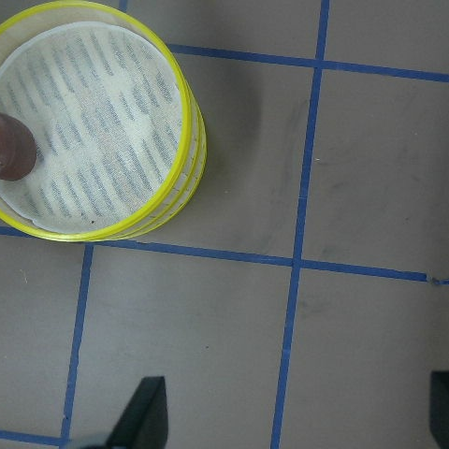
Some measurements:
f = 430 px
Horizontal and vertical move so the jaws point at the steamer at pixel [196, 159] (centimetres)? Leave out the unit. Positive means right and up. (-8.3, +9.9)
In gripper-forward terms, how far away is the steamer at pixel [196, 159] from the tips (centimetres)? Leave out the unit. 30.8
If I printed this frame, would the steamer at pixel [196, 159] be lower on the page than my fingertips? no
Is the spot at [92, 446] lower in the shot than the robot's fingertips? yes
